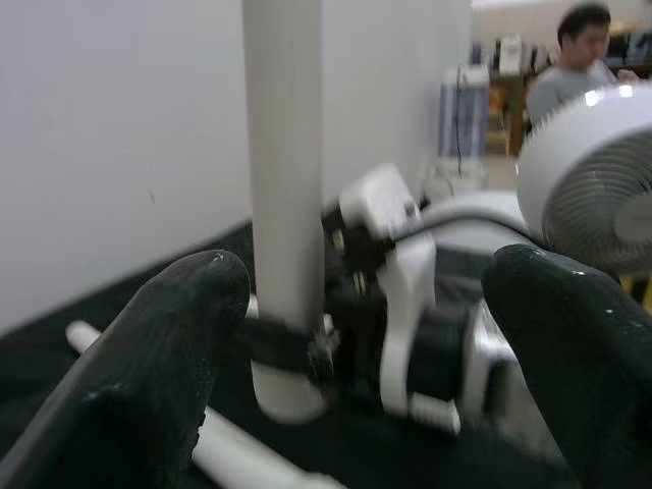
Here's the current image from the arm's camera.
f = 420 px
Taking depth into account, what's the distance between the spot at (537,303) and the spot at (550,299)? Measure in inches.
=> ~0.2 inches
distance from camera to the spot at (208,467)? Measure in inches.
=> Looks like 12.0 inches.
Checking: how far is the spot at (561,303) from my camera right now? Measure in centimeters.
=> The spot at (561,303) sits about 7.2 centimeters away.
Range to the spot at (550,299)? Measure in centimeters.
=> The spot at (550,299) sits about 7.5 centimeters away.
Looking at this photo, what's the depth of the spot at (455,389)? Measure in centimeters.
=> Depth: 21.9 centimeters.
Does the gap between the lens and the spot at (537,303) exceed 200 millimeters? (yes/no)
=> no
